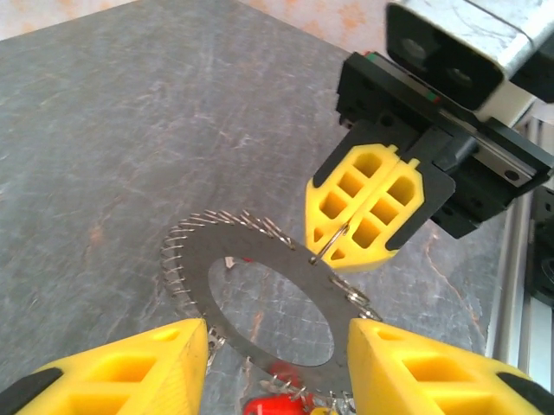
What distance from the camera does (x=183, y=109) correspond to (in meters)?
0.451

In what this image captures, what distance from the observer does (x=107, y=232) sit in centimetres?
31.8

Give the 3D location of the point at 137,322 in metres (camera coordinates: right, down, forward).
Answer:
(-0.109, 0.093, 0.273)

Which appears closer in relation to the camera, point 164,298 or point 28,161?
point 164,298

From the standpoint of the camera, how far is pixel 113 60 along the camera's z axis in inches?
19.35

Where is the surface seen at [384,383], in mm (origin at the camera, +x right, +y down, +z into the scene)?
(22, 34, 65)

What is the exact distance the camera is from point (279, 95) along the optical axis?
512 millimetres

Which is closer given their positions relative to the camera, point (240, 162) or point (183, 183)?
point (183, 183)

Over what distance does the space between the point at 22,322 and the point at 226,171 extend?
234 millimetres

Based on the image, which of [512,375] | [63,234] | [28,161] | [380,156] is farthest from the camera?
[28,161]

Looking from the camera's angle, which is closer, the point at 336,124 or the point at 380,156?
the point at 380,156

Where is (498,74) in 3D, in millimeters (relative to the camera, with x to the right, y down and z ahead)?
(65, -39, 98)

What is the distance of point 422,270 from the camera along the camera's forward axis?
0.358 metres

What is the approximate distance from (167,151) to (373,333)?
1.191 feet

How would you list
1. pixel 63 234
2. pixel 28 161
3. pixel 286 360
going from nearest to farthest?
pixel 286 360, pixel 63 234, pixel 28 161

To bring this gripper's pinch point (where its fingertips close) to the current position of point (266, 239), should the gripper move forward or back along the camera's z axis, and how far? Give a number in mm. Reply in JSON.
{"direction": "forward", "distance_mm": 63}

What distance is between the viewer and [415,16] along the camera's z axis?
0.333 feet

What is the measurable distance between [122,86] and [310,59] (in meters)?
0.322

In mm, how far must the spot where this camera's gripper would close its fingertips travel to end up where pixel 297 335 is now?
211

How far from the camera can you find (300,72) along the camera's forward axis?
0.567m

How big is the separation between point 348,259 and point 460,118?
0.082m

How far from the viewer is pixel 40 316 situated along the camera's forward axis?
0.860 feet

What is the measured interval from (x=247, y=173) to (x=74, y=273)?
20.3 cm

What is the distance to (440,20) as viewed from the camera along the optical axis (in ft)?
0.321

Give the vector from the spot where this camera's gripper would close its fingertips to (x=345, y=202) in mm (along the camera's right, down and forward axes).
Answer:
(31, -37, 58)

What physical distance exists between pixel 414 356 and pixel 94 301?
274mm

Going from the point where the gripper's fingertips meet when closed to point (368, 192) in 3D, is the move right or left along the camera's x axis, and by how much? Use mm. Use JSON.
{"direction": "right", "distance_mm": 41}
